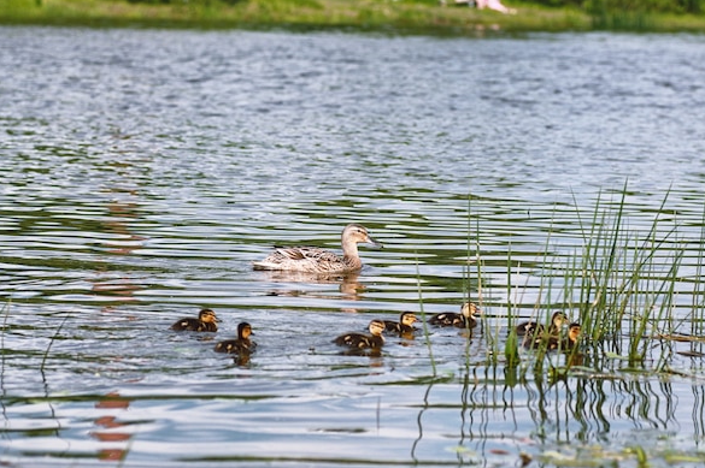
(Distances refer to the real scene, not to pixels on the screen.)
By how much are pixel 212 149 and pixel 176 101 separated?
9.82 m

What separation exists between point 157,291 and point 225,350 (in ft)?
9.84

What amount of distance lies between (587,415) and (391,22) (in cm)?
7033

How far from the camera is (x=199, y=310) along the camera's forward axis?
41.8ft

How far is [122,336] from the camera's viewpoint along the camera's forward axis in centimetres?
1174

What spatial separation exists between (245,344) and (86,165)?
45.6ft

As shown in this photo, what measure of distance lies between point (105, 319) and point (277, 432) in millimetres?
3358

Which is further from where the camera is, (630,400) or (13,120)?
(13,120)

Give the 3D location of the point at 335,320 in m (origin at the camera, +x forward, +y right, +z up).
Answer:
(12.97, -0.14, -0.73)

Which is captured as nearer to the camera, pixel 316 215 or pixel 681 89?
pixel 316 215

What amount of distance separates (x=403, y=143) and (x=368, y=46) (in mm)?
31375

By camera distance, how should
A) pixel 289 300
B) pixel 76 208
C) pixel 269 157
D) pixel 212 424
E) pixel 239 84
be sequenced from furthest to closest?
pixel 239 84
pixel 269 157
pixel 76 208
pixel 289 300
pixel 212 424

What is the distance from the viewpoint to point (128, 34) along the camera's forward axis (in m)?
61.7

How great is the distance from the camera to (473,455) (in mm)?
9191

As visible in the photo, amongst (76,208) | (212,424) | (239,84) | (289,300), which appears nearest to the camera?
(212,424)

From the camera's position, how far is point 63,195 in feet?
68.9

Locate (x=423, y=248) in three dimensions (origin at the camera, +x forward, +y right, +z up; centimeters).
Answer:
(1733, 80, -16)

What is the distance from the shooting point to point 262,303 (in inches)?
543

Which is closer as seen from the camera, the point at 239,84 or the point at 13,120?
the point at 13,120

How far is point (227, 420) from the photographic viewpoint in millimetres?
9660

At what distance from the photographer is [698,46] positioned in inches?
2637

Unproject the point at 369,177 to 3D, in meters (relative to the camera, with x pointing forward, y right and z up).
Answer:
(24.08, 0.26, 0.89)

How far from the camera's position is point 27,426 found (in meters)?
9.36
